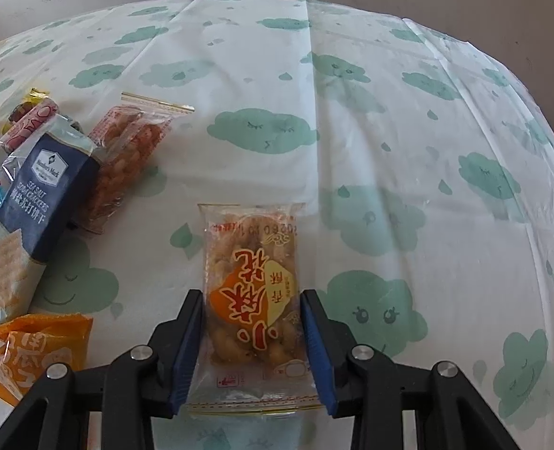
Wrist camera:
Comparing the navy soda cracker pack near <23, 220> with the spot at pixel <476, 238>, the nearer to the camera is the navy soda cracker pack near <23, 220>.
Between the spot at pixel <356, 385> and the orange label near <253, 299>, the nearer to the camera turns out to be the spot at pixel <356, 385>.
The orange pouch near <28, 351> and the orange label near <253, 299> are 3.7 inches apart.
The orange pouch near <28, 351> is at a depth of 2.9 inches.
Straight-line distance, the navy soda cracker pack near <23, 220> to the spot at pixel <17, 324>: 2.3 inches.
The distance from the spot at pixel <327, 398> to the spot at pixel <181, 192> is 5.0 inches.
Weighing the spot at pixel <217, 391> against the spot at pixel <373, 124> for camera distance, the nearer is the spot at pixel <217, 391>.
